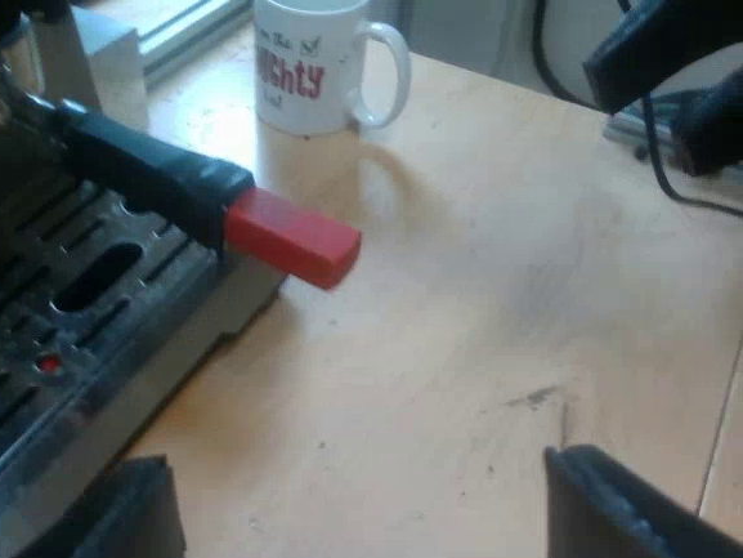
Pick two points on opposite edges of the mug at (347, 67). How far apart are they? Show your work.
Physical size ≈ 10.9 cm
Opposite edges: (256, 67), (410, 67)
Size in the image = 410 − 256 = 154 px
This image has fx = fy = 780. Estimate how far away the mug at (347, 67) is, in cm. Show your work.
Distance = focal length × physical size / size in the image = 780 × 10.9 / 154 = 55.2 cm
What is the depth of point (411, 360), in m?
0.435
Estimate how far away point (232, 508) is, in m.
0.363
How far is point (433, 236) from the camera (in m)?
0.510
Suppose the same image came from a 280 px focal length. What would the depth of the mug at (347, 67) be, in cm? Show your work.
Distance = focal length × physical size / size in the image = 280 × 10.9 / 154 = 19.8 cm
